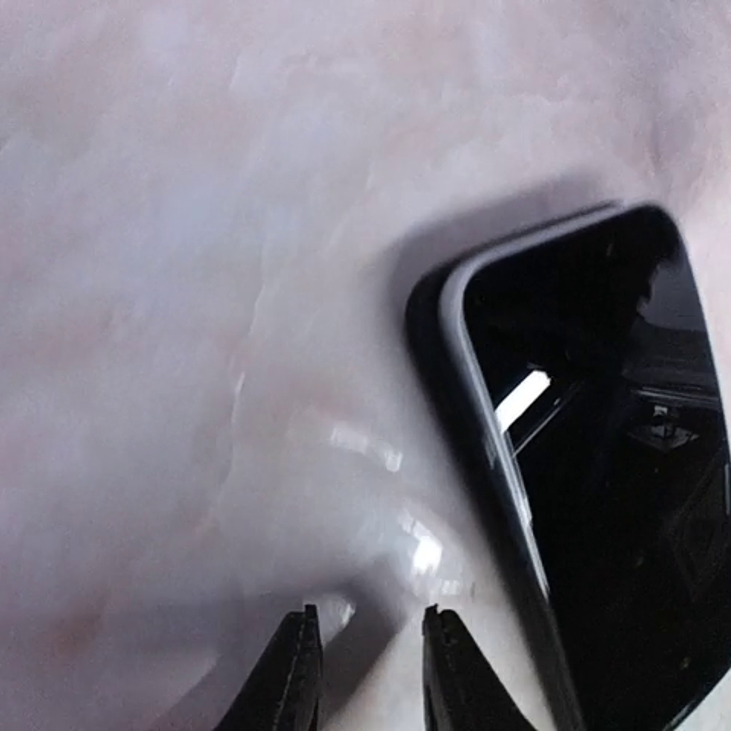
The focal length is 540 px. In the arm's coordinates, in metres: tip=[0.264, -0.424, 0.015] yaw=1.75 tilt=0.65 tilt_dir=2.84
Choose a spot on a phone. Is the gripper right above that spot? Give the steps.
Phone: pixel (561, 346)
Where the gripper would land: (359, 621)
Gap right in the image ≈ 0.040 m
Gap up in the image ≈ 0.055 m
Image right, in the arm's axes = (cos(yaw), sin(yaw)) = (cos(1.75), sin(1.75)) = (-0.178, 0.984)
Image up, in the arm's axes = (-sin(yaw), cos(yaw)) = (-0.984, -0.178)
Move = gap right × image right + gap up × image up = 0.040 × (-0.178, 0.984) + 0.055 × (-0.984, -0.178) = (-0.061, 0.030) m
Target = tip + move = (0.264, -0.424) + (-0.061, 0.030) = (0.203, -0.394) m
Length of the move = √((-0.061)² + 0.030²) = 0.068 m
Lined up (within 0.02 m)? 0.068 ≥ 0.02, so no
